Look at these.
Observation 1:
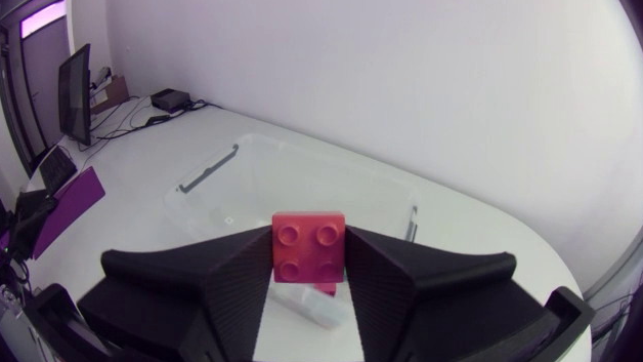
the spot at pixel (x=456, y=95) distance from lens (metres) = 0.428
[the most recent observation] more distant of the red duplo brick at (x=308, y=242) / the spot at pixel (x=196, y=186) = spot at pixel (x=196, y=186)
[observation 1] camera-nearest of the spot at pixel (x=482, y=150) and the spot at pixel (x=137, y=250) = spot at pixel (x=137, y=250)
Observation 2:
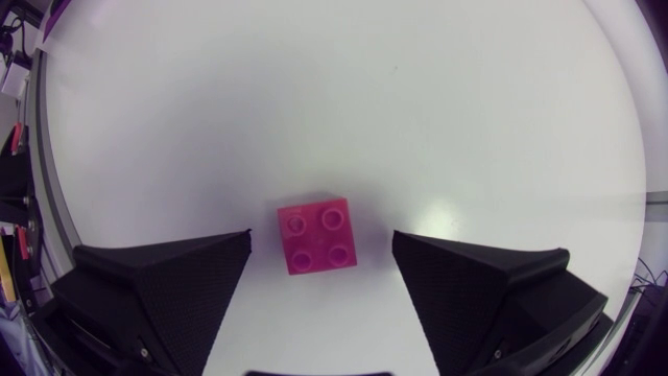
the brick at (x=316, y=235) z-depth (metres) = 0.106
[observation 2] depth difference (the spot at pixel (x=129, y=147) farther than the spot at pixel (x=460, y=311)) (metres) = 0.076
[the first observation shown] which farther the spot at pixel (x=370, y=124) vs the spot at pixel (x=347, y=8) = spot at pixel (x=370, y=124)
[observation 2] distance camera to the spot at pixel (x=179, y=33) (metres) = 0.134
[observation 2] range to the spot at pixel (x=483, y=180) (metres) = 0.123
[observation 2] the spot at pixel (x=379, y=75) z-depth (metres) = 0.128
